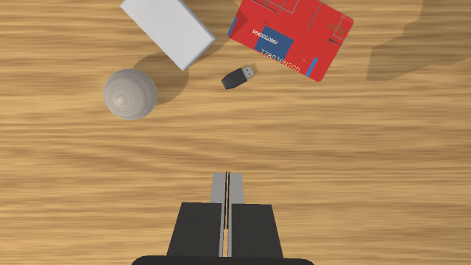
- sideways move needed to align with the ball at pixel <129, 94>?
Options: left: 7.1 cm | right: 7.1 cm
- left: 7.1 cm
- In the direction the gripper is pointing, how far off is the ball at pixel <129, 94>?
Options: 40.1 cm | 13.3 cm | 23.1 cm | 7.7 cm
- 7.7 cm
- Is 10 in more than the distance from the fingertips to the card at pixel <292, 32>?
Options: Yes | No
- Yes
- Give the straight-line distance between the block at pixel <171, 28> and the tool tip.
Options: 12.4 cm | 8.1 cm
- 12.4 cm
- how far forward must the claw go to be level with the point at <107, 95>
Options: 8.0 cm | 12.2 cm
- 8.0 cm
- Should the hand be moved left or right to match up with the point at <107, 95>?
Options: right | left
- left
